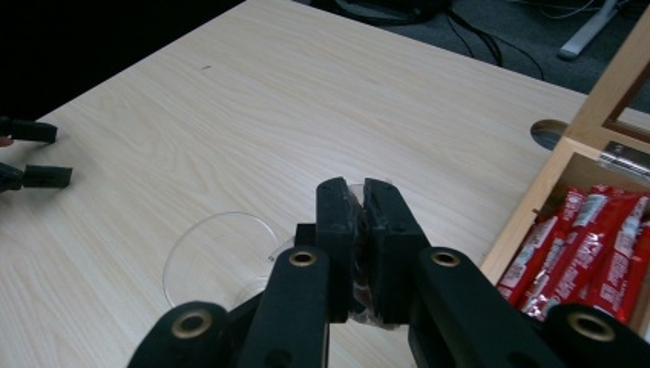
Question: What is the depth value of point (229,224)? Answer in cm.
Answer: Around 22.4 centimeters.

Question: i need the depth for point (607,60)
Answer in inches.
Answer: 54.8 inches, roughly.

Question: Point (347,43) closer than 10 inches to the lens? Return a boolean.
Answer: false

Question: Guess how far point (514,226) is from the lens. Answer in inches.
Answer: Looks like 8.4 inches.

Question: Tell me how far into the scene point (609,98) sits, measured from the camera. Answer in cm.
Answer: 23.2 centimeters.

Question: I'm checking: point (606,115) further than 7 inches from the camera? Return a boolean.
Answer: true

